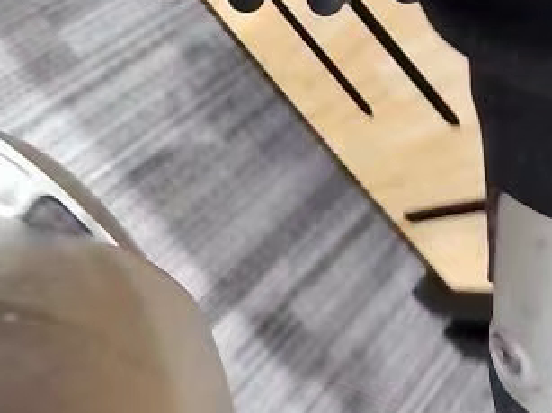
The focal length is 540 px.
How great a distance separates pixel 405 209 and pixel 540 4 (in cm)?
56.8

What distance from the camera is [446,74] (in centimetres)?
42.5

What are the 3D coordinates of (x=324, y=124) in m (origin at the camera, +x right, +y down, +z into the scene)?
(0.056, -0.095, 0.620)

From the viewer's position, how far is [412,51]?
0.434m

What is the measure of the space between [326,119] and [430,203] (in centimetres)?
15.0

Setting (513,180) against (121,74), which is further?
(121,74)

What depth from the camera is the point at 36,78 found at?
0.582 meters

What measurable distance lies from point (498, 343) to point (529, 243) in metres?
0.041

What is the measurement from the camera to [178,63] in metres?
0.630

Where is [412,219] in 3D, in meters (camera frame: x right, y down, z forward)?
(0.156, 0.014, 0.618)

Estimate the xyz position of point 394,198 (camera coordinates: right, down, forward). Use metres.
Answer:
(0.135, -0.010, 0.613)

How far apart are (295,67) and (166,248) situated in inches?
9.43

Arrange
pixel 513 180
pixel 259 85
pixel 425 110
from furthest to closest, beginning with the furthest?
pixel 259 85 > pixel 425 110 > pixel 513 180

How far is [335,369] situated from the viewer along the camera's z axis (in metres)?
0.610

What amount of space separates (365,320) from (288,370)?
0.104 meters

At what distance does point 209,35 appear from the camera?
64.8 centimetres

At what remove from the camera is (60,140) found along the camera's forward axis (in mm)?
578

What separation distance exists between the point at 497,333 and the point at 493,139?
0.055 metres

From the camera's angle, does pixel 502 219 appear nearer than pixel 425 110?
Yes

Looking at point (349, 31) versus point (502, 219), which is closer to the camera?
point (502, 219)

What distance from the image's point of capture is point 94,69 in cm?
60.1

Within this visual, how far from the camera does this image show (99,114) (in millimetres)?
594

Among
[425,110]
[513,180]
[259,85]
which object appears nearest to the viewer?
[513,180]
